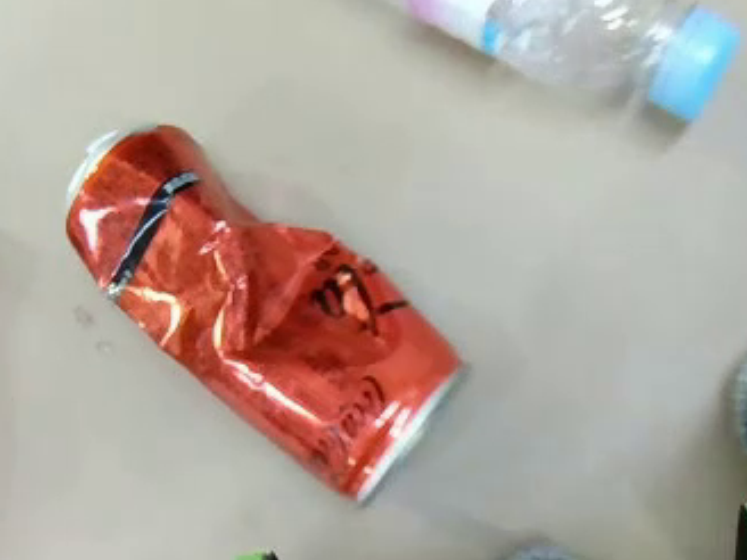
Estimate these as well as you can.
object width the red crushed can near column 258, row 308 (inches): 2.1
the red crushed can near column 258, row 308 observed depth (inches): 8.5
